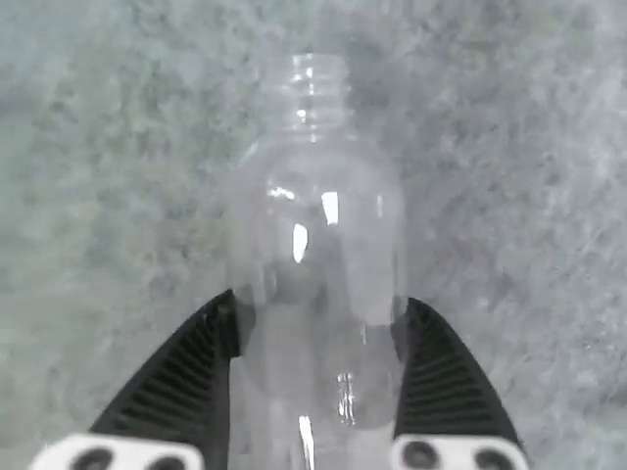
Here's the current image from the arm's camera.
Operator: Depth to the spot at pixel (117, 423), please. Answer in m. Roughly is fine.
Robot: Around 0.08 m.
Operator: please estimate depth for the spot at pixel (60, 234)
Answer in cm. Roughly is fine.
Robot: Around 11 cm.
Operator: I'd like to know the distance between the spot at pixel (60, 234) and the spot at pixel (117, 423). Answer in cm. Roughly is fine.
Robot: Around 5 cm.
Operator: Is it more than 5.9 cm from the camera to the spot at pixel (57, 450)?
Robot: Yep.
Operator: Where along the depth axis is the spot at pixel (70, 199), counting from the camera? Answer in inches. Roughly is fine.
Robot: Around 4 in.
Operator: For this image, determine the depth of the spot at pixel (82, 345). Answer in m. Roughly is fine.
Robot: Around 0.12 m.
